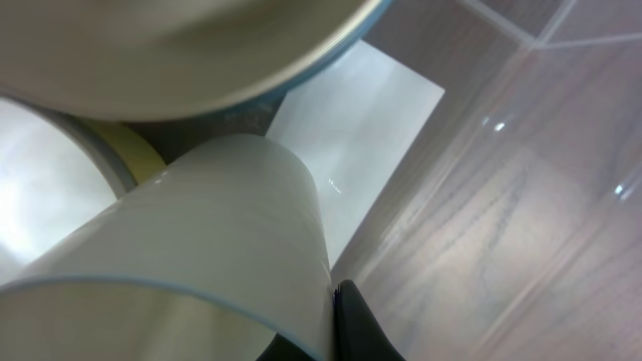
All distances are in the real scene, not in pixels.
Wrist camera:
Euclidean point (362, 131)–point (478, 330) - 14.5 cm
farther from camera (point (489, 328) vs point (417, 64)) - Point (489, 328)
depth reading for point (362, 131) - 17.9 cm
